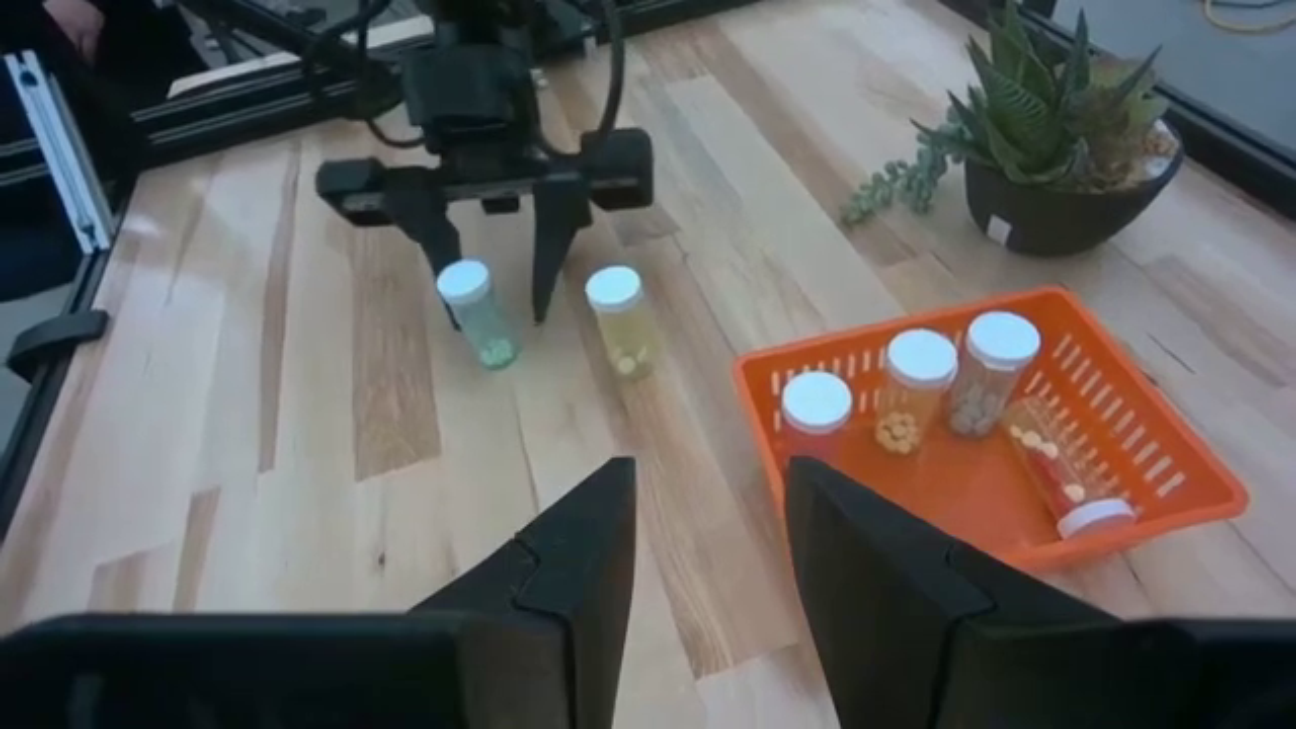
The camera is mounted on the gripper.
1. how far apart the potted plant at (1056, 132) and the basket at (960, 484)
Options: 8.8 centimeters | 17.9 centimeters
17.9 centimeters
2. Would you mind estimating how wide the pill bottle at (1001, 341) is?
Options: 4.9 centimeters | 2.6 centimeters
2.6 centimeters
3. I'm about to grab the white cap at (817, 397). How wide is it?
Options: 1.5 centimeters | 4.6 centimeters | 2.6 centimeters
2.6 centimeters
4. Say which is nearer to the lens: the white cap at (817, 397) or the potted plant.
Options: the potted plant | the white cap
the white cap
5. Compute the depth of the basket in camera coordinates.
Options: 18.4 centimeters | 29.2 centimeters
29.2 centimeters
